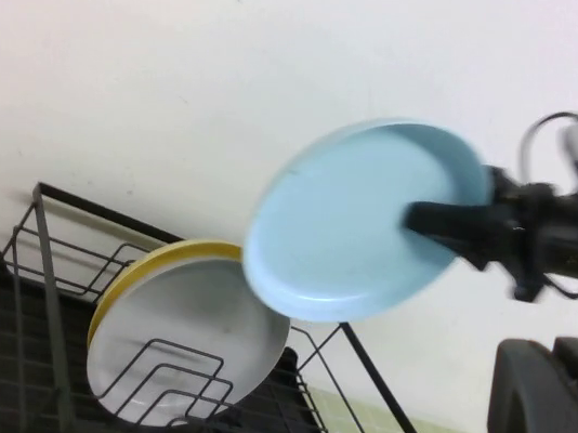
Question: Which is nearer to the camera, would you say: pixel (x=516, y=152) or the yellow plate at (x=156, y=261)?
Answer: Looks like the yellow plate at (x=156, y=261).

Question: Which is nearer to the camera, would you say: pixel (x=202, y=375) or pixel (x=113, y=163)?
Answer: Looks like pixel (x=202, y=375).

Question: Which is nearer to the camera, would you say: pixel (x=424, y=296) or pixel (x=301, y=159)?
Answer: Looks like pixel (x=301, y=159).

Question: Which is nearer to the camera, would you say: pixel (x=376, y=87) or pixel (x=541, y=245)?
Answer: Looks like pixel (x=541, y=245).

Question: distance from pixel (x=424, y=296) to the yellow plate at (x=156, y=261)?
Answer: I get 46.1 cm.

